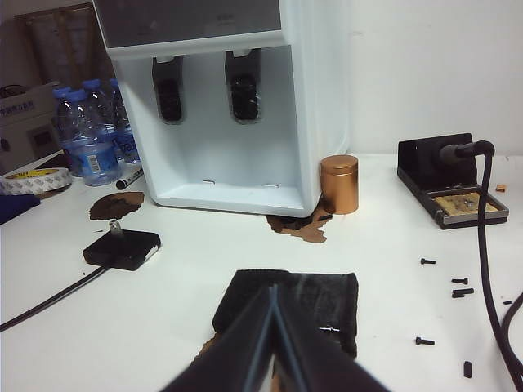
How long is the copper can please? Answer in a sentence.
I'd say 7 cm.
